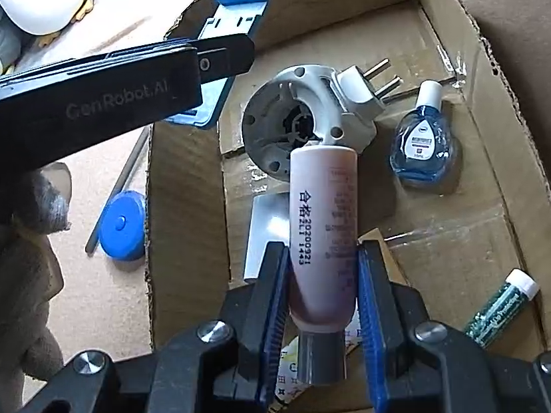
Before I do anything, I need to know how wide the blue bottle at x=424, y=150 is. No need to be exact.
32 millimetres.

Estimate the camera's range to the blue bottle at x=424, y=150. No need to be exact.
201 millimetres.

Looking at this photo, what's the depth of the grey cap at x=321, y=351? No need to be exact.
105 millimetres.

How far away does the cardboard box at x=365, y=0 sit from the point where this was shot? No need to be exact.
268 millimetres.

